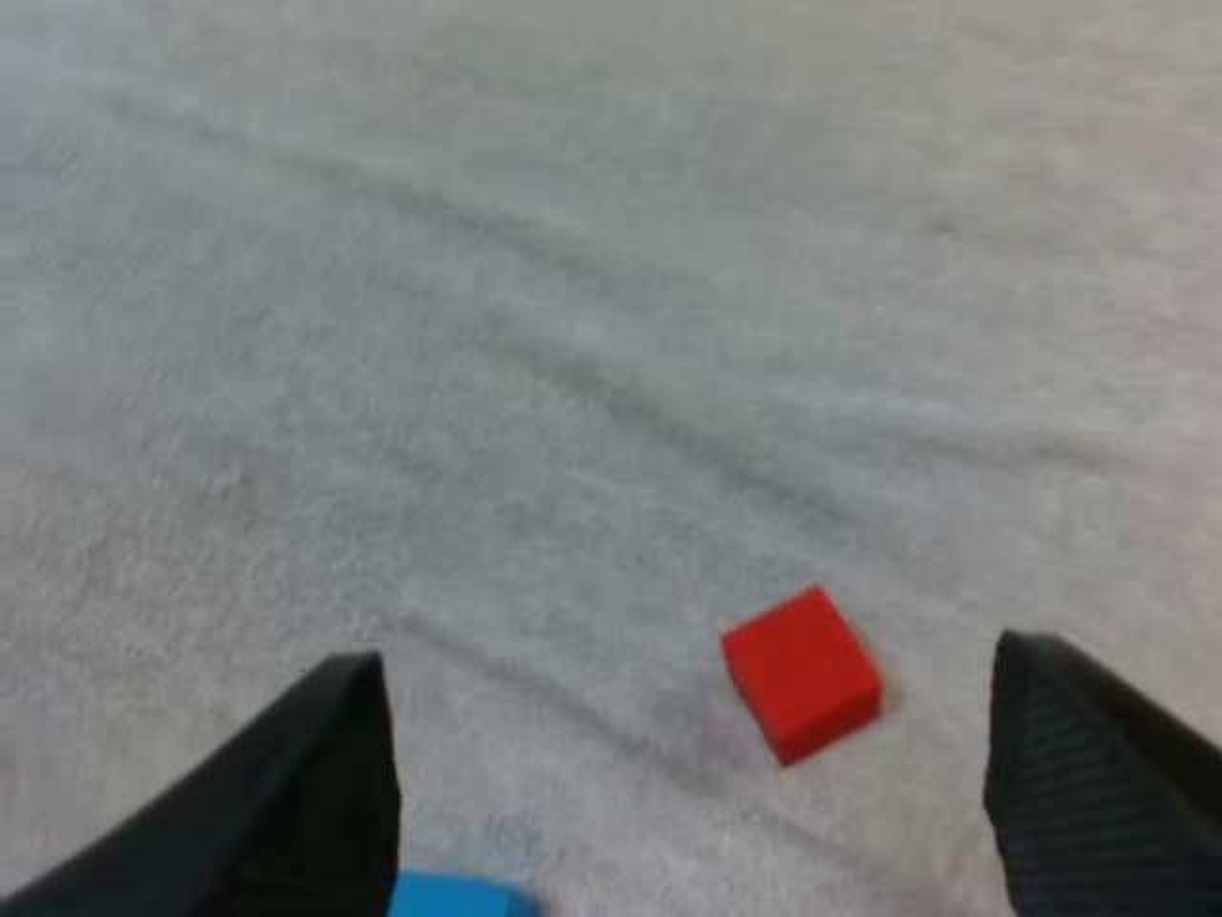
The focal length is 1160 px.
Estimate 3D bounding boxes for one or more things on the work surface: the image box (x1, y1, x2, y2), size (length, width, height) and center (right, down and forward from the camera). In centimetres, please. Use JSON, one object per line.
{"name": "red cube", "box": [722, 586, 882, 766], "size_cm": [4.1, 4.0, 3.6], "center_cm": [6.2, 7.5, 38.0]}

